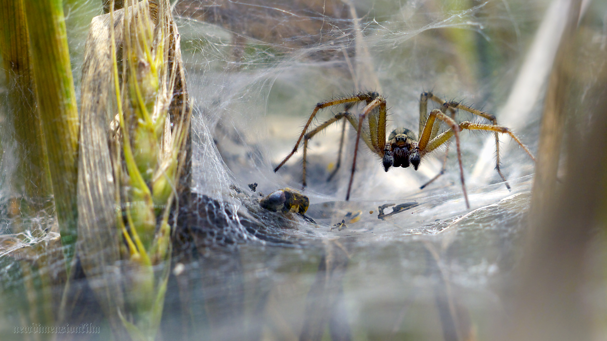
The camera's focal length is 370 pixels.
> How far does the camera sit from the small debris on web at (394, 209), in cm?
5.1 cm
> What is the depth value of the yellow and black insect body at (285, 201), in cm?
4.6 cm
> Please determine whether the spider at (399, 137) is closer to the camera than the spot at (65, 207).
no
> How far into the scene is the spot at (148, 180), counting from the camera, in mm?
32 mm
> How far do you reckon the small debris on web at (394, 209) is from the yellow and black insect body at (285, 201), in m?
0.016 m
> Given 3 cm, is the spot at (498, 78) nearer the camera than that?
no
